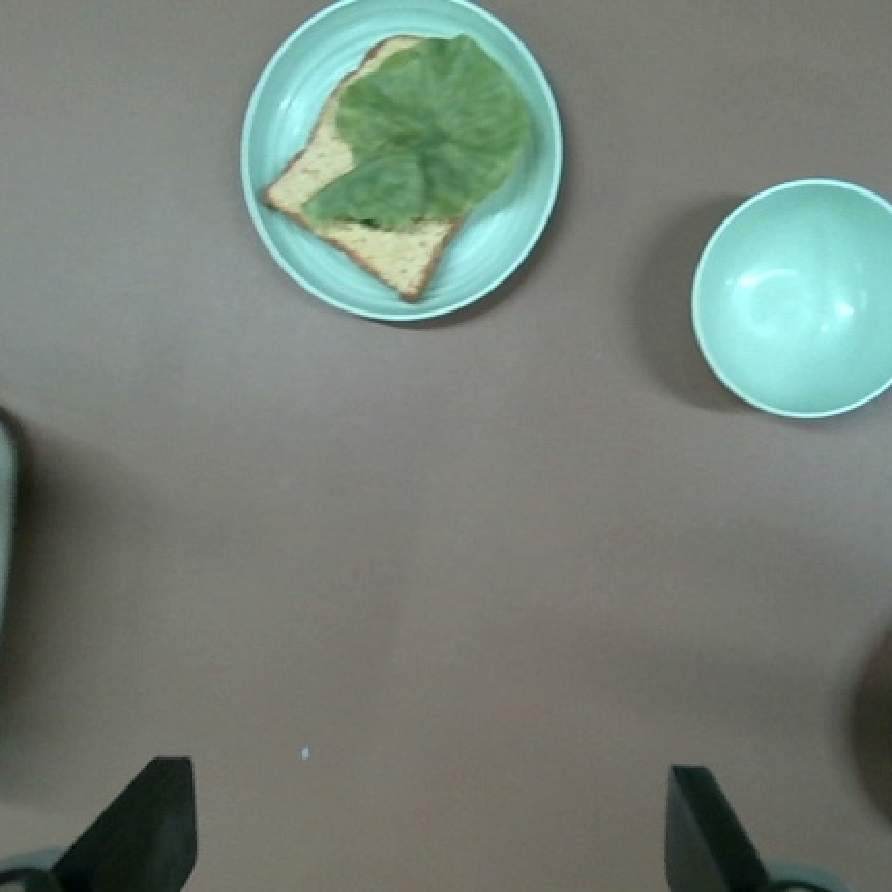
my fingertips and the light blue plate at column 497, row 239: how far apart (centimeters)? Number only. 41.4
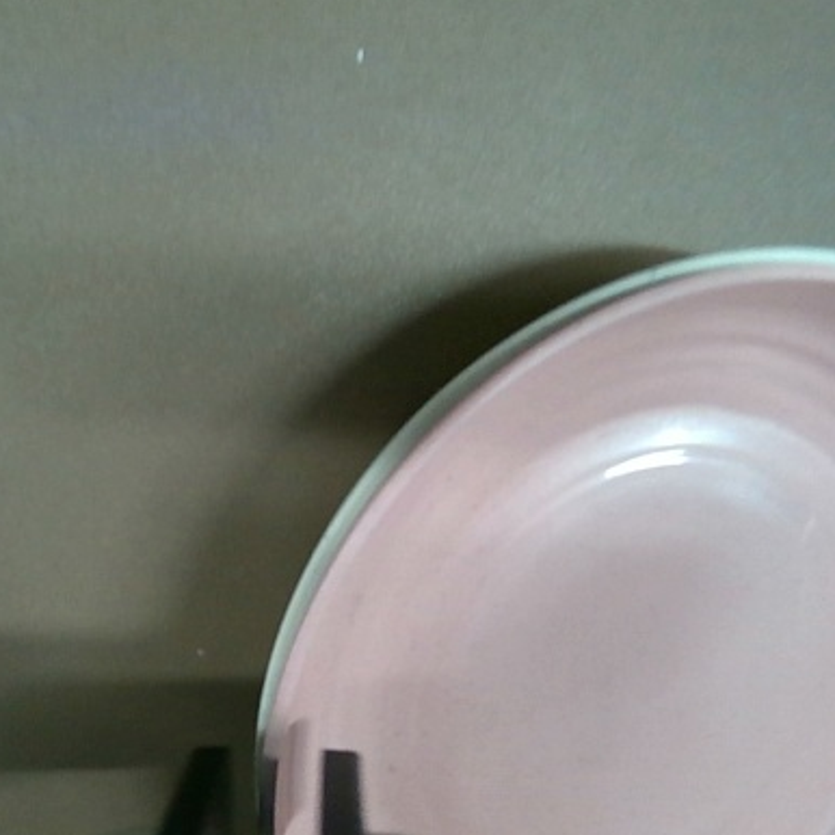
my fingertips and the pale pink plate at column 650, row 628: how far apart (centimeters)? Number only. 9.1
